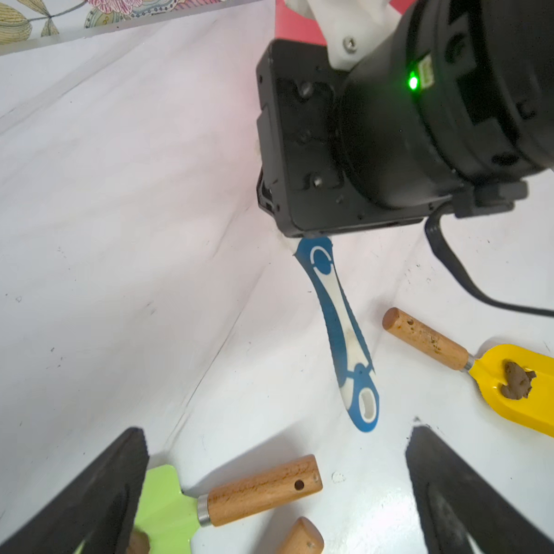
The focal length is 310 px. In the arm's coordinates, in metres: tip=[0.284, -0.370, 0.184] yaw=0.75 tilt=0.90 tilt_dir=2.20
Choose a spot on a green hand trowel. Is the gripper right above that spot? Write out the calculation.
Green hand trowel: pixel (170, 516)
Going straight down, the gripper lands at: (247, 430)
Error right in the picture ≈ -0.053 m
Error up in the picture ≈ -0.051 m
Picture right, in the arm's axes = (cos(yaw), sin(yaw)) = (cos(0.75), sin(0.75)) = (0.732, 0.682)
Picture up, in the arm's axes = (-sin(yaw), cos(yaw)) = (-0.682, 0.732)
Move = error right × picture right + error up × picture up = -0.053 × (0.732, 0.682) + (-0.051) × (-0.682, 0.732) = (-0.004, -0.073) m
Target = tip + move = (0.284, -0.370) + (-0.004, -0.073) = (0.280, -0.443) m
Length of the move = √((-0.004)² + (-0.073)²) = 0.073 m
Lined up (within 0.02 m)? 0.073 ≥ 0.02, so no
